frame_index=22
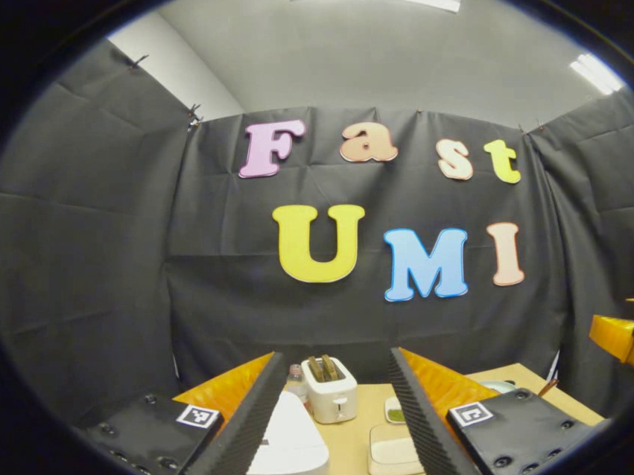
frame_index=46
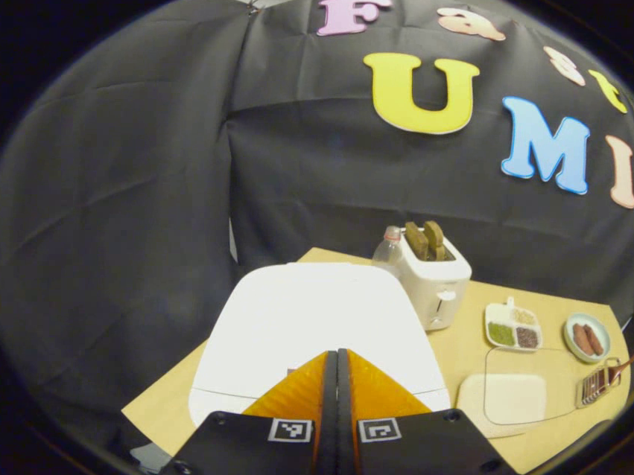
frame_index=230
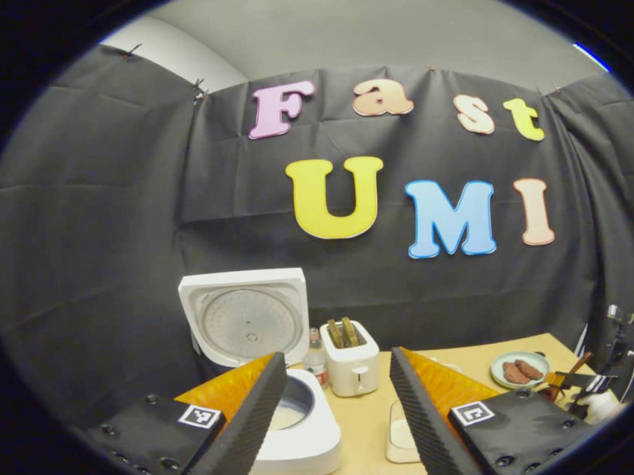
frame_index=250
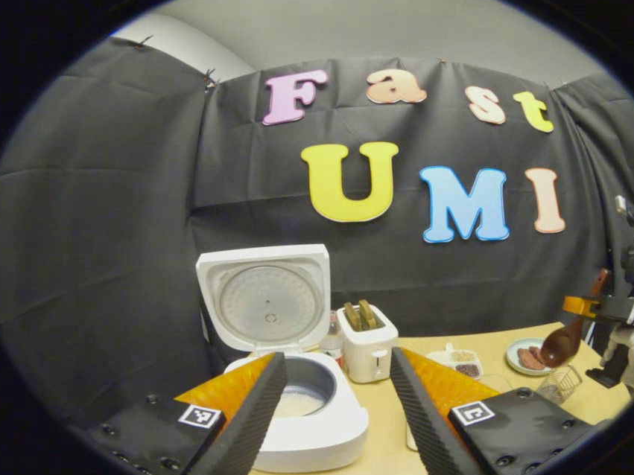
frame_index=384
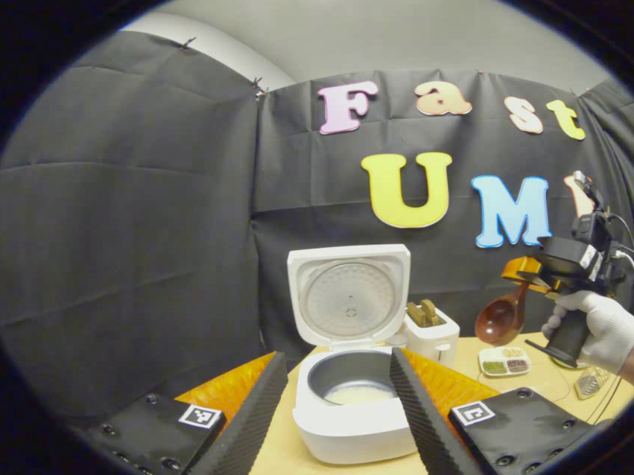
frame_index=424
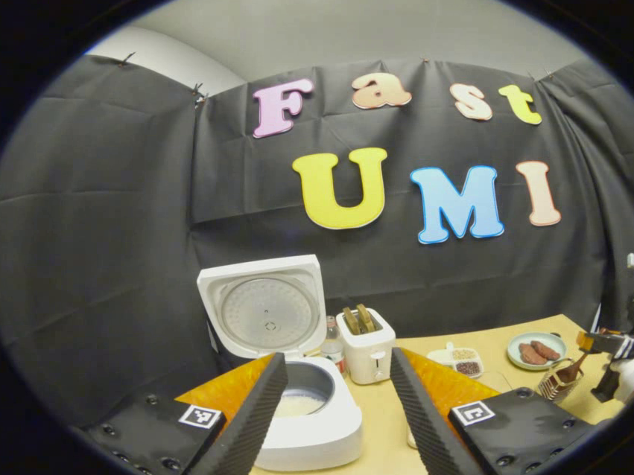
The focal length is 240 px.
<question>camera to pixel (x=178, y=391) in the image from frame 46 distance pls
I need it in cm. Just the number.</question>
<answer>28.7</answer>
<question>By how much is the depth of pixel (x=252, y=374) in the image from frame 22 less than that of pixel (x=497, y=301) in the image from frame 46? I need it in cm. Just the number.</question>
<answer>41.4</answer>
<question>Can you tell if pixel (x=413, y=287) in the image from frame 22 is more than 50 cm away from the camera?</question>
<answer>Yes</answer>
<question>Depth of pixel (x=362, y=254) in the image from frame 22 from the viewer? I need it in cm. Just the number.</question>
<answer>92.5</answer>
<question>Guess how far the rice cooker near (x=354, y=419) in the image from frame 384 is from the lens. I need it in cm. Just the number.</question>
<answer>25.7</answer>
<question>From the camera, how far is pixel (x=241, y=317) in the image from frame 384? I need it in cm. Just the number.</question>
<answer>97.1</answer>
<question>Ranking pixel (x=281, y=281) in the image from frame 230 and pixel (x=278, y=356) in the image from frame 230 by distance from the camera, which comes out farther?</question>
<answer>pixel (x=281, y=281) in the image from frame 230</answer>
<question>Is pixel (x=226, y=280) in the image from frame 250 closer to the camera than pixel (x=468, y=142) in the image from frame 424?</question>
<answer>Yes</answer>
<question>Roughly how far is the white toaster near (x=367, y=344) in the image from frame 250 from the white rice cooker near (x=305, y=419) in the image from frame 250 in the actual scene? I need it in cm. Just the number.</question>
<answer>29.1</answer>
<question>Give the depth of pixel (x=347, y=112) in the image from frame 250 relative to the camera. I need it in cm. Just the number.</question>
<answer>88.2</answer>
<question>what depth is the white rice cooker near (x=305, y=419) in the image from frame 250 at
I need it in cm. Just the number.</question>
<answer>26.9</answer>
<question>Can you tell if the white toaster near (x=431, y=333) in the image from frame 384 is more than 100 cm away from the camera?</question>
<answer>No</answer>
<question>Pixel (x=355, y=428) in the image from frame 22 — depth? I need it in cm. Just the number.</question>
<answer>48.0</answer>
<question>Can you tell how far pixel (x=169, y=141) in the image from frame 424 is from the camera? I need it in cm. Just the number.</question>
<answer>92.3</answer>
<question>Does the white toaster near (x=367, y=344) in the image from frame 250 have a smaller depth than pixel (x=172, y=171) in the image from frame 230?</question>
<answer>Yes</answer>
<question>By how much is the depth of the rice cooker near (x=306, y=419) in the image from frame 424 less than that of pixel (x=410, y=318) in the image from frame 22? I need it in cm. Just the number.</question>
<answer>57.6</answer>
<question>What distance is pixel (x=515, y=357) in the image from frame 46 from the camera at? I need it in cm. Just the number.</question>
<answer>31.8</answer>
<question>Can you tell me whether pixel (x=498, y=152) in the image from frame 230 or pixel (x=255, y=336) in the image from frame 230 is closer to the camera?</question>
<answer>pixel (x=255, y=336) in the image from frame 230</answer>
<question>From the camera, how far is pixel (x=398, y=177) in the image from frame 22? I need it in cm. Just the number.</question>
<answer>94.9</answer>
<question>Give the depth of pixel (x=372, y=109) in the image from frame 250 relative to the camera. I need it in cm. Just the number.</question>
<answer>84.8</answer>
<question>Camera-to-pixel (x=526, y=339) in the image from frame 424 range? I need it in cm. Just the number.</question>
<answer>48.8</answer>
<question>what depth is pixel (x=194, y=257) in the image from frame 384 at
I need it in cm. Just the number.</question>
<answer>81.5</answer>
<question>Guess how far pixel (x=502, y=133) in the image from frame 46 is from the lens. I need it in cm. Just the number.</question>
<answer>49.2</answer>
